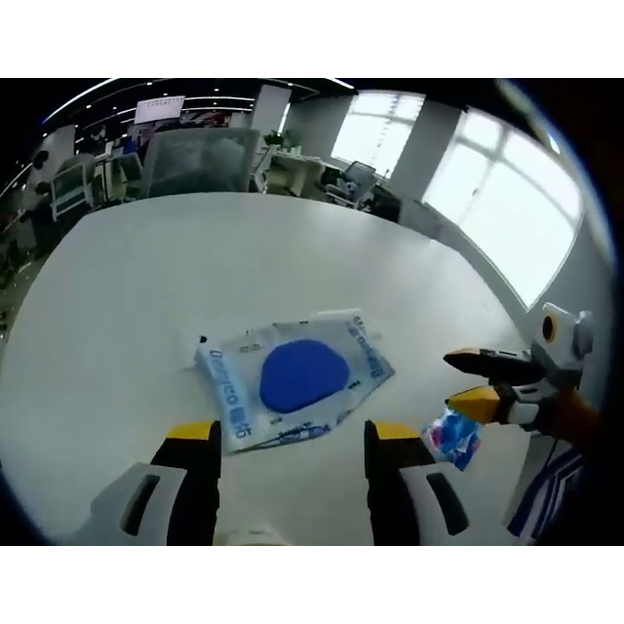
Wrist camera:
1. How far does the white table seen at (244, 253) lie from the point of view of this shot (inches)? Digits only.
13.6
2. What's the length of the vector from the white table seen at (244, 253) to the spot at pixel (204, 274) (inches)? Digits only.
3.4
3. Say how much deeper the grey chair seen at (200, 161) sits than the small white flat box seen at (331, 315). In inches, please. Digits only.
8.7
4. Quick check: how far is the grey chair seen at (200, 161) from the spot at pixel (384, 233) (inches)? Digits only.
28.5
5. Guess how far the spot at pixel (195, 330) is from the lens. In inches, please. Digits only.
9.3
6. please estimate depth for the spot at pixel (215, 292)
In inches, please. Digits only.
11.0
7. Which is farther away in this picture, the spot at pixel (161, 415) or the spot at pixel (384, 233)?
spot at pixel (384, 233)
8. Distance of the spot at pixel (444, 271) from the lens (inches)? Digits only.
21.6
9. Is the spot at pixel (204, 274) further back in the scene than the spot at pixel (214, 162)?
No
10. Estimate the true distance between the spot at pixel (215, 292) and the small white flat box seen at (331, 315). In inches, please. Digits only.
6.8
